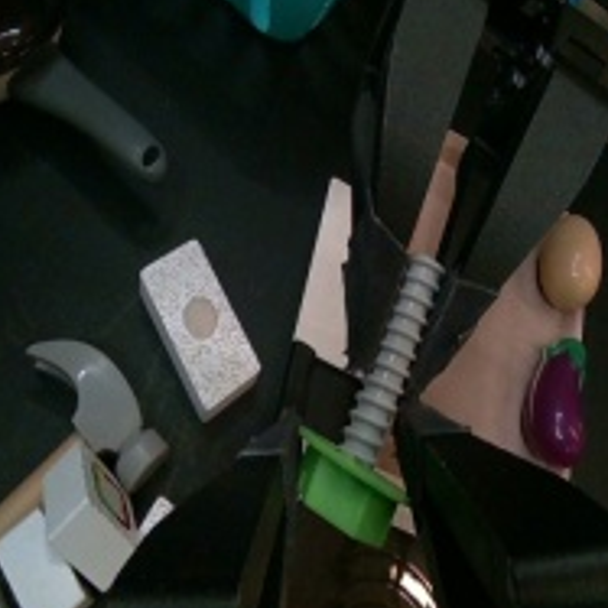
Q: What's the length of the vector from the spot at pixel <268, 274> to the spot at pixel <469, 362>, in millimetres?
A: 147 mm
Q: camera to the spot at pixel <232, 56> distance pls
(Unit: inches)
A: 15.4 in
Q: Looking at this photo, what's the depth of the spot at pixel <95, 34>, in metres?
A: 0.366 m
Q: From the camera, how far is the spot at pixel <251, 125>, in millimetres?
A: 375 mm
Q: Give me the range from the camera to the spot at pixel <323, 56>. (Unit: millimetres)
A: 415 mm
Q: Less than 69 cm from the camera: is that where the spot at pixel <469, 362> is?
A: yes
